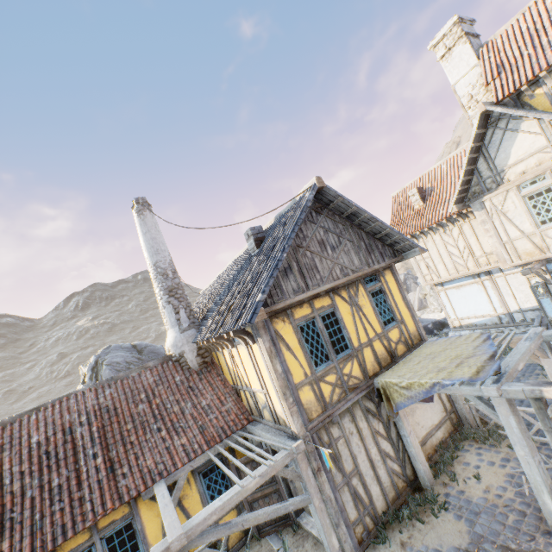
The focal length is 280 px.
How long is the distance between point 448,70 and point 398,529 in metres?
17.5

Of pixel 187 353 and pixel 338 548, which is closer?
pixel 338 548

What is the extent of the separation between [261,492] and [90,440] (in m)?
5.05

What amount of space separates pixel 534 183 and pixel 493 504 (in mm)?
10111

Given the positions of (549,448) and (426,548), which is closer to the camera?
(426,548)

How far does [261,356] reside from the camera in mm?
6926

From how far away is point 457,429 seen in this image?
8.97 m

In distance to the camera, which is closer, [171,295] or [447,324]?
[171,295]

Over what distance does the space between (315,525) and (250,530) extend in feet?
6.43

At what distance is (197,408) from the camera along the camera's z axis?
8875 mm

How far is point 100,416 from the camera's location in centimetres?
828

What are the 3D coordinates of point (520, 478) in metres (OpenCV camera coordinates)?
(5.89, 4.87, 6.65)

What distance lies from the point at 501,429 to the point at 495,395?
15.7ft

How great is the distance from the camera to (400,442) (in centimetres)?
780

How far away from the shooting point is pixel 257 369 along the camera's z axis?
745cm

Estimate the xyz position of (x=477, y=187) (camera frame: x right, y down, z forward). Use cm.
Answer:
(838, -368, 1148)

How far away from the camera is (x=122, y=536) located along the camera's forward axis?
679 cm

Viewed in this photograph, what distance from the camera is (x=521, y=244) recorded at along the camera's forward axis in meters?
10.6

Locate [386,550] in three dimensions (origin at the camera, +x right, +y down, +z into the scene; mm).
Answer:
(2491, 6174, 6203)

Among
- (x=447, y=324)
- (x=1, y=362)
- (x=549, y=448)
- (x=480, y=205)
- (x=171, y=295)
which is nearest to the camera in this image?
(x=549, y=448)

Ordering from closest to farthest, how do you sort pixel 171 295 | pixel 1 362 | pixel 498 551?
pixel 498 551 → pixel 171 295 → pixel 1 362

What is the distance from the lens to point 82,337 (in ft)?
243

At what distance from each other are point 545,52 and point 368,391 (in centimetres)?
1254
